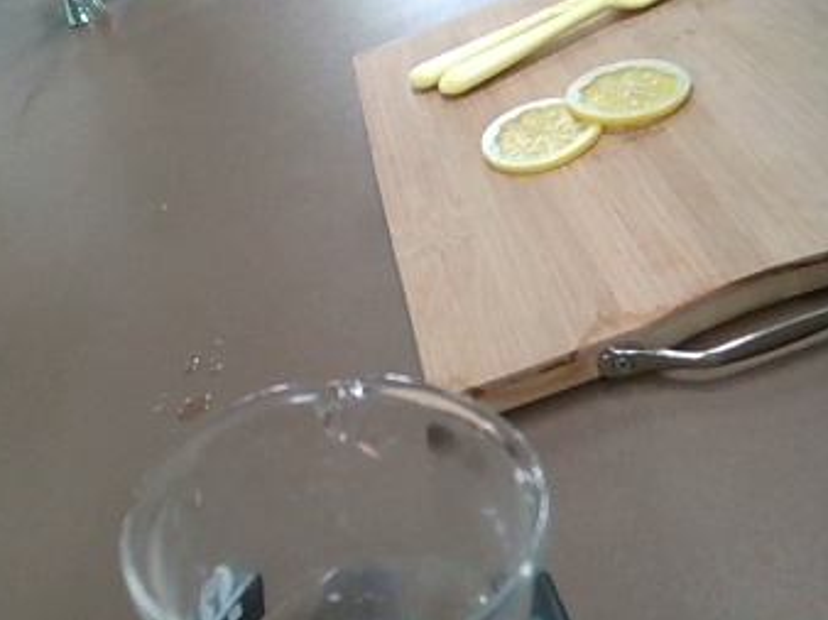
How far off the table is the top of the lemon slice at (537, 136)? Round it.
2 centimetres.
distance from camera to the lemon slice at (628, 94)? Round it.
43 centimetres.
